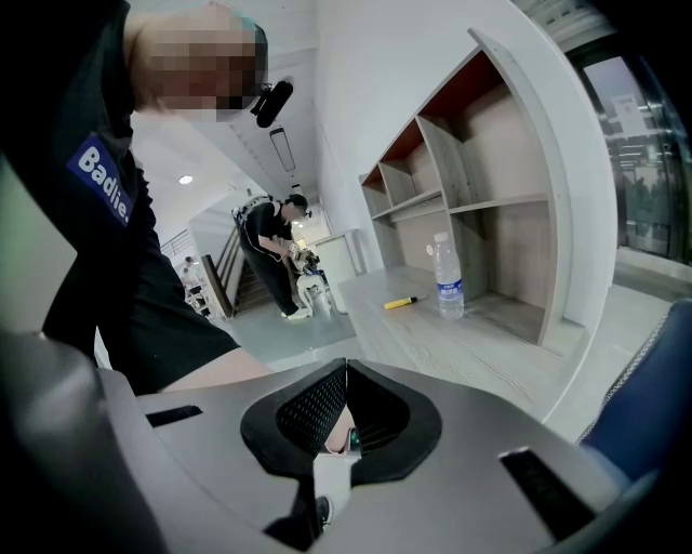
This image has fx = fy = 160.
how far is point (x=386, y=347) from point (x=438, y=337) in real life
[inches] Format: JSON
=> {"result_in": 4.8}
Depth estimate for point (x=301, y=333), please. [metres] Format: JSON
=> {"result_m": 1.477}
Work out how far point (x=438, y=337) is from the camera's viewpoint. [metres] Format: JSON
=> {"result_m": 0.330}
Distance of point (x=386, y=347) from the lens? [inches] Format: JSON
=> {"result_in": 14.1}
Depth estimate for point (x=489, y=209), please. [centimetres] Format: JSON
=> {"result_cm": 32.3}
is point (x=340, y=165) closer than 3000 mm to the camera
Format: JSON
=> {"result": true}
